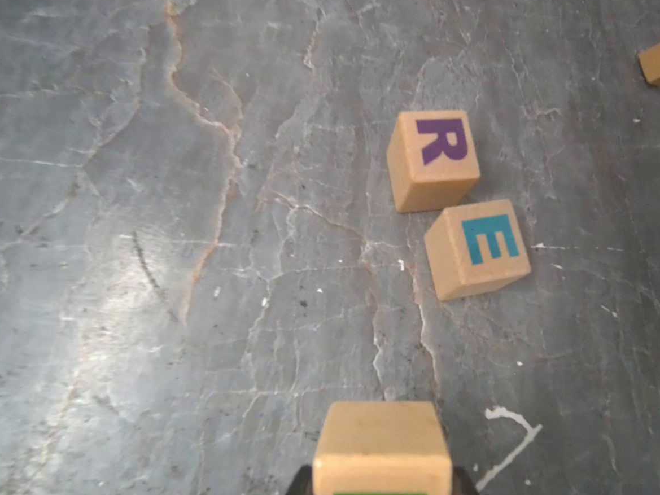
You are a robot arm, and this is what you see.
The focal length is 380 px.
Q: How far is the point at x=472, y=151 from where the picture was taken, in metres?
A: 0.149 metres.
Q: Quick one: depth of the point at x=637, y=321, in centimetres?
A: 15.9 centimetres.
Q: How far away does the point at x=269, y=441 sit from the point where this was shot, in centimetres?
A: 14.3 centimetres.
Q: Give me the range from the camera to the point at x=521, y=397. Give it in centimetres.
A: 14.9 centimetres.
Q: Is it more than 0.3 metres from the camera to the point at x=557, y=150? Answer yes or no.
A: No.
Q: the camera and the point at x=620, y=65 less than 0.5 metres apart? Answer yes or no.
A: Yes.
